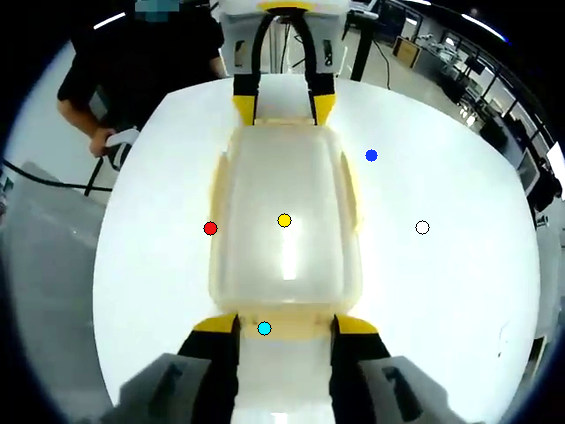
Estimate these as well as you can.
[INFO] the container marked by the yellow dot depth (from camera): 0.130 metres
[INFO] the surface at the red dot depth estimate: 0.143 metres
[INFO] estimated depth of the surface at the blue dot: 0.174 metres
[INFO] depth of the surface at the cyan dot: 0.108 metres
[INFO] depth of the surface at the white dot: 0.147 metres
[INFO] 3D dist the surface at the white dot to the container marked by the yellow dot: 0.138 metres
